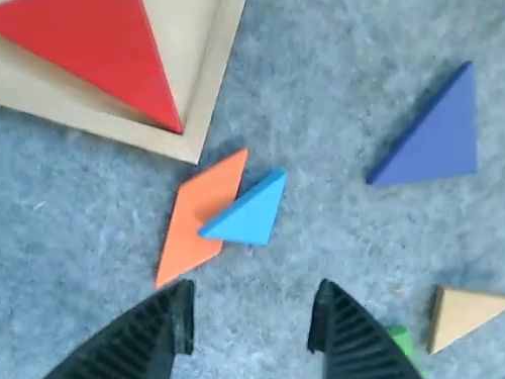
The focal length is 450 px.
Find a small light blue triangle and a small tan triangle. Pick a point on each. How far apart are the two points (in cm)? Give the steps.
Small light blue triangle: at (243, 212), depth ~ 19.3 cm
Small tan triangle: at (466, 313), depth ~ 21.1 cm
Offset across the image ~ 11.3 cm
Depth offset = 21.1 - 19.3 = 1.8 cm
Total distance = sqrt(offset across the image**2 + depth offset**2) = sqrt(11.3**2 + 1.8**2) = 11.4 cm
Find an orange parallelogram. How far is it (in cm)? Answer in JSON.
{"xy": [203, 216], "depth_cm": 20.0}
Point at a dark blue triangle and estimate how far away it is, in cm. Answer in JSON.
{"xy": [433, 133], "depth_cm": 19.6}
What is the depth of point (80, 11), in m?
0.181
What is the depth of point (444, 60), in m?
0.200
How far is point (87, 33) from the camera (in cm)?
18.3
